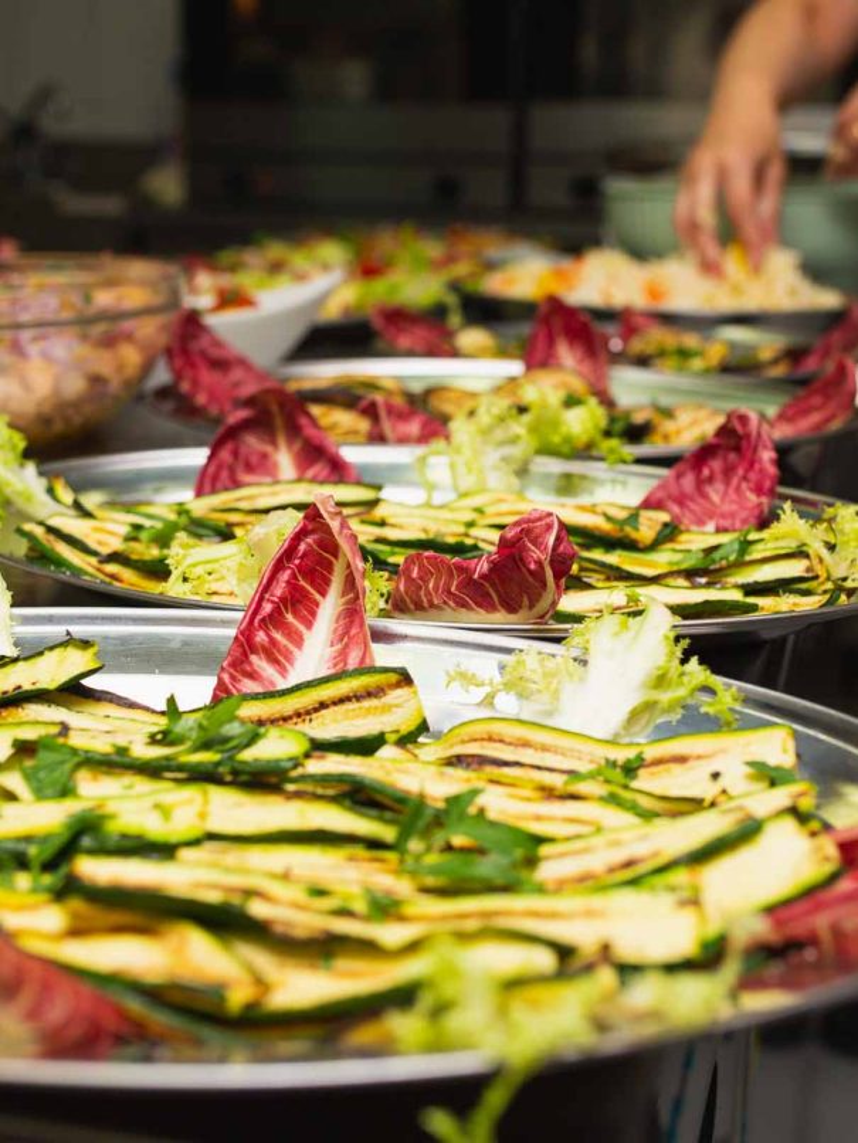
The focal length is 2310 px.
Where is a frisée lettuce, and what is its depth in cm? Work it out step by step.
Location: (610, 679)
Edge pixels: (448, 682), (732, 688)
Apparent size = √((732 − 448)² + (688 − 682)²) = 284 px
True size ≈ 12.6 cm
Distance = focal length × true size / apparent size = 2310 × 12.6 / 284 = 102.5 cm
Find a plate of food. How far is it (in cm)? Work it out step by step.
Location: (671, 288)
Edge pixels: (481, 280), (844, 299)
Apparent size = √((844 − 481)² + (299 − 280)²) = 363 px
True size ≈ 30.5 cm
Distance = focal length × true size / apparent size = 2310 × 30.5 / 363 = 194.1 cm
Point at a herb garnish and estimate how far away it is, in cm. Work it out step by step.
Location: (471, 828)
Edge pixels: (400, 827), (529, 864)
Apparent size = √((529 − 400)² + (864 − 827)²) = 134 px
True size ≈ 5.4 cm
Distance = focal length × true size / apparent size = 2310 × 5.4 / 134 = 93.1 cm
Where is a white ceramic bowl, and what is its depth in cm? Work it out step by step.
Location: (274, 319)
Edge pixels: (230, 342), (342, 278)
Apparent size = √((342 − 230)² + (342 − 278)²) = 129 px
True size ≈ 9.3 cm
Distance = focal length × true size / apparent size = 2310 × 9.3 / 129 = 166.5 cm
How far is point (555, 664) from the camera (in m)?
1.037
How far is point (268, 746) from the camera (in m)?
0.966
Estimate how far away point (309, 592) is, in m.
1.057
